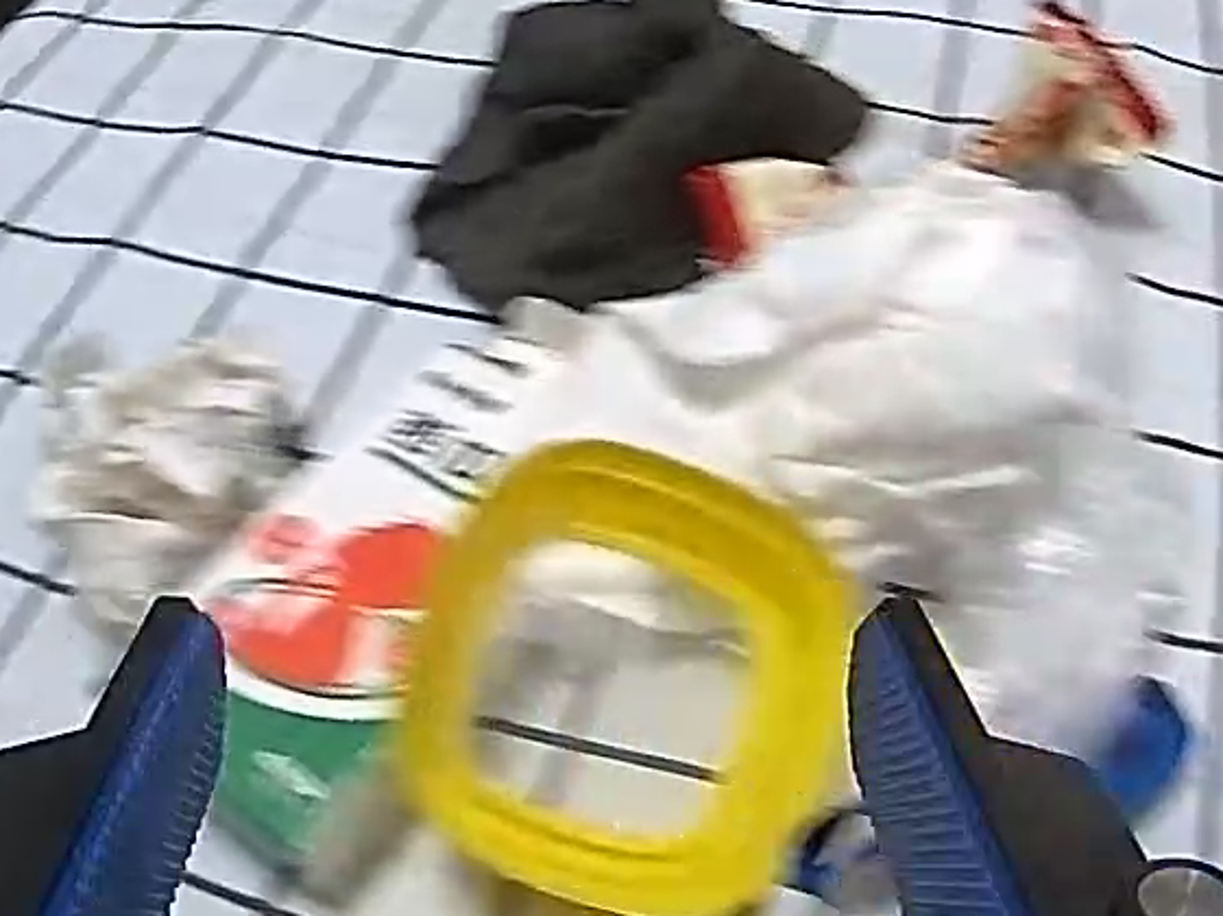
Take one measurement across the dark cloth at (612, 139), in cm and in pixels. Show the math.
Actual size ≈ 8.9 cm
Endpoints: (451, 276), (744, 28)
Apparent size = √((744 − 451)² + (276 − 28)²) = 384 px
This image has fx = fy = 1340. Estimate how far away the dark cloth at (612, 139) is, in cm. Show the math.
Distance from the camera = focal length × actual size / apparent size = 1340 × 8.9 / 384 = 31.1 cm
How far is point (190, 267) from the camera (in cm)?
33.1
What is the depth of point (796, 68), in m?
0.276
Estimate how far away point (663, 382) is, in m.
0.250
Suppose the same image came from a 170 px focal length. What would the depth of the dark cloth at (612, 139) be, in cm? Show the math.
Distance from the camera = focal length × actual size / apparent size = 170 × 8.9 / 384 = 3.9 cm
